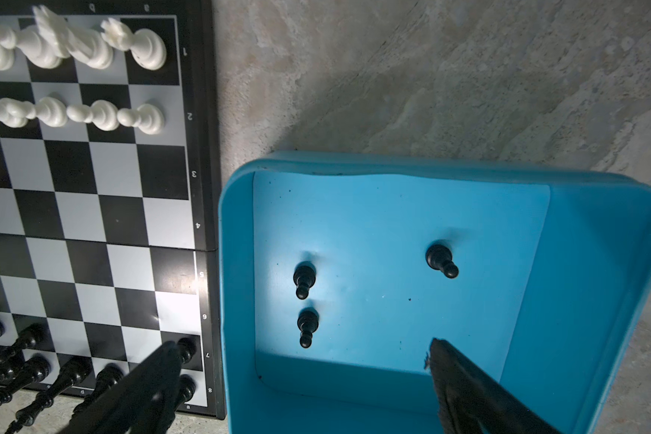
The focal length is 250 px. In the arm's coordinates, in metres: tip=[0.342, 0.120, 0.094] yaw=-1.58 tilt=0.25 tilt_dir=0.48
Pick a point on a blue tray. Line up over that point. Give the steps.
Blue tray: at (545, 233)
Spot straight below the gripper: (314, 256)
Error right in the image ≈ 0.141 m
Error up in the image ≈ 0.022 m
Image right, in the arm's axes = (cos(yaw), sin(yaw)) = (cos(-1.58), sin(-1.58)) = (-0.009, -1.000)
Image up, in the arm's axes = (-sin(yaw), cos(yaw)) = (1.000, -0.009)
Move = error right × image right + error up × image up = 0.141 × (-0.009, -1.000) + 0.022 × (1.000, -0.009) = (0.021, -0.141) m
Goal = tip + move = (0.342, 0.120) + (0.021, -0.141) = (0.363, -0.021) m
Length of the move = √(0.021² + (-0.141)²) = 0.143 m
Lined up already (within 0.02 m)? 0.143 ≥ 0.02, so no
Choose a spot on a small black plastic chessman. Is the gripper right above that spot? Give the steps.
Small black plastic chessman: at (35, 368)
Spot straight below the gripper: (314, 256)
Error right in the image ≈ -0.224 m
Error up in the image ≈ -0.094 m
Image right, in the arm's axes = (cos(yaw), sin(yaw)) = (cos(-1.58), sin(-1.58)) = (-0.009, -1.000)
Image up, in the arm's axes = (-sin(yaw), cos(yaw)) = (1.000, -0.009)
Move = error right × image right + error up × image up = -0.224 × (-0.009, -1.000) + (-0.094) × (1.000, -0.009) = (-0.092, 0.225) m
Goal = tip + move = (0.342, 0.120) + (-0.092, 0.225) = (0.250, 0.345) m
Length of the move = √((-0.092)² + 0.225²) = 0.243 m
Lined up (within 0.02 m)? 0.243 ≥ 0.02, so no
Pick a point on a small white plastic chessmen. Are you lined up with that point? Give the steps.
Small white plastic chessmen: at (147, 47)
Spot straight below the gripper: (314, 256)
Error right in the image ≈ -0.087 m
Error up in the image ≈ 0.117 m
Image right, in the arm's axes = (cos(yaw), sin(yaw)) = (cos(-1.58), sin(-1.58)) = (-0.009, -1.000)
Image up, in the arm's axes = (-sin(yaw), cos(yaw)) = (1.000, -0.009)
Move = error right × image right + error up × image up = -0.087 × (-0.009, -1.000) + 0.117 × (1.000, -0.009) = (0.118, 0.086) m
Goal = tip + move = (0.342, 0.120) + (0.118, 0.086) = (0.460, 0.206) m
Length of the move = √(0.118² + 0.086²) = 0.146 m
Lined up (within 0.02 m)? 0.146 ≥ 0.02, so no
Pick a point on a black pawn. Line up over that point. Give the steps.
Black pawn: at (438, 255)
Spot straight below the gripper: (314, 256)
Error right in the image ≈ 0.078 m
Error up in the image ≈ 0.008 m
Image right, in the arm's axes = (cos(yaw), sin(yaw)) = (cos(-1.58), sin(-1.58)) = (-0.009, -1.000)
Image up, in the arm's axes = (-sin(yaw), cos(yaw)) = (1.000, -0.009)
Move = error right × image right + error up × image up = 0.078 × (-0.009, -1.000) + 0.008 × (1.000, -0.009) = (0.007, -0.078) m
Goal = tip + move = (0.342, 0.120) + (0.007, -0.078) = (0.349, 0.042) m
Length of the move = √(0.007² + (-0.078)²) = 0.078 m
Lined up already (within 0.02 m)? 0.078 ≥ 0.02, so no
